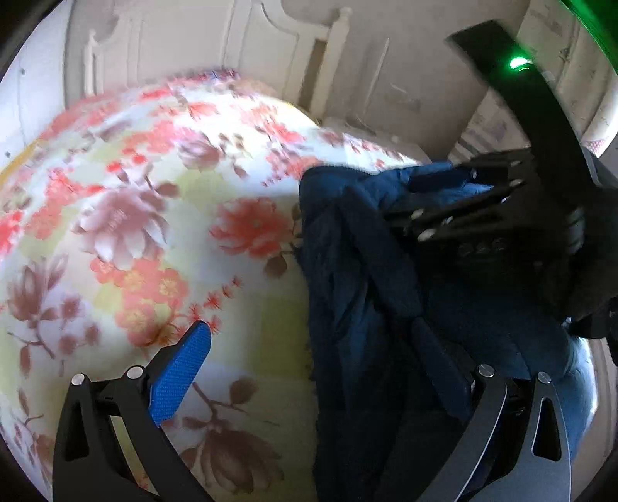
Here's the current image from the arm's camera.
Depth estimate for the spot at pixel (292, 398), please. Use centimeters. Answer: 13.1
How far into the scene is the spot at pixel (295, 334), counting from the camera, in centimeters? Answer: 16.0
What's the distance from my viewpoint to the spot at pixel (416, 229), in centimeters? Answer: 13.7
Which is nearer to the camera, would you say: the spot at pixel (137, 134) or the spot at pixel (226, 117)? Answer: spot at pixel (137, 134)
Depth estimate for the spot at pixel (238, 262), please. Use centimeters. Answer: 18.2
